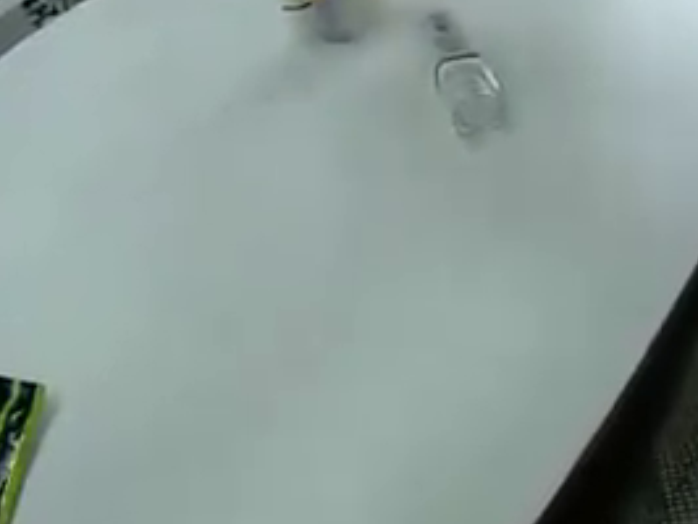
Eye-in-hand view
Please tell me whether the spot at (145, 51) or the spot at (575, 30) is farther from the camera.
=> the spot at (145, 51)
Please tell me whether the spot at (468, 420) or the spot at (116, 430) is farther from the camera.
=> the spot at (116, 430)
Please tell me whether the spot at (234, 284) or the spot at (471, 365) is farther from the camera.
=> the spot at (234, 284)
What's the depth to the spot at (610, 43) in inches?
=> 13.3 inches
Work out how far the spot at (468, 420) is from the spot at (610, 43). (in inches)
=> 11.8 inches
How much distance lies between the spot at (145, 51) and the spot at (575, 30), point to point in inches?
=> 16.4 inches
